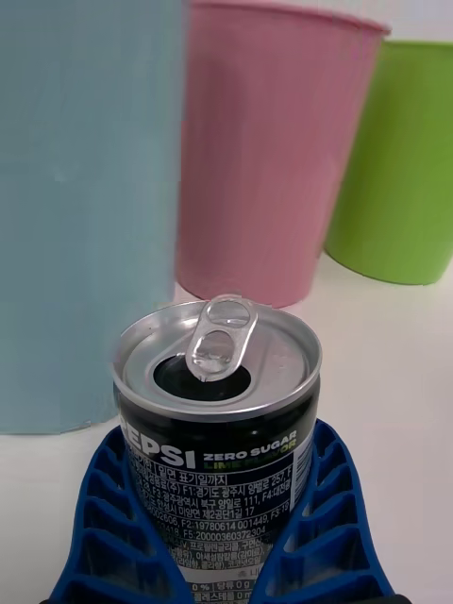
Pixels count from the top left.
**which is nearer, the surface at column 414, row 174 or the surface at column 75, row 376**
The surface at column 75, row 376

**How far from the camera would you say the surface at column 245, row 58 is? Roughly is fine.**
0.24 metres

**Compute the depth of the surface at column 293, row 159 in camera coordinates. Roughly is fine.**
0.27 metres

**Can you tell if the surface at column 213, row 109 is closer to the camera than the surface at column 150, row 109? (yes/no)**
No

**What distance separates the surface at column 213, row 109 from the surface at column 75, row 376? Roughly is fine.**
0.20 metres

